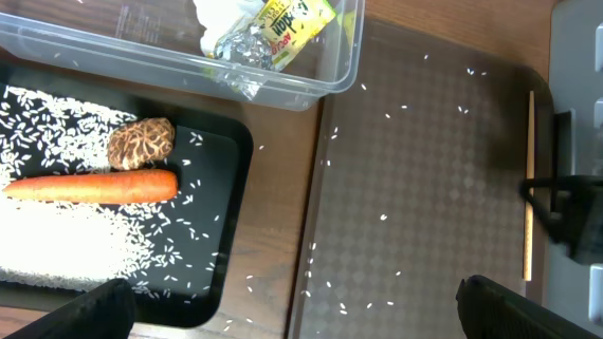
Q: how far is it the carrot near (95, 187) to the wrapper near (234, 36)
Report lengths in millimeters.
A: approx. 182 millimeters
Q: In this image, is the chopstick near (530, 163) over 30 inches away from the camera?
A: no
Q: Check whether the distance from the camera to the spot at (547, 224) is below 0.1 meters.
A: no
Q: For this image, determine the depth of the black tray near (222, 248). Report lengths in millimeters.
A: approx. 327 millimeters
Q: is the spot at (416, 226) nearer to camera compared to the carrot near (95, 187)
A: no
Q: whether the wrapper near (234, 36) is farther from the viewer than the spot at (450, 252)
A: no
